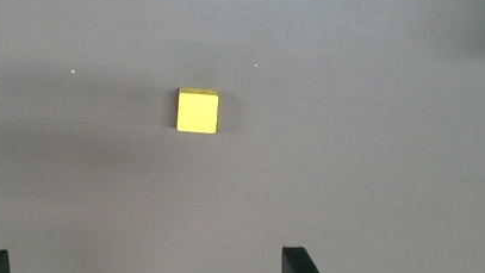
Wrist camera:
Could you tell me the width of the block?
5.4 cm
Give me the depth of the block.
58.5 cm
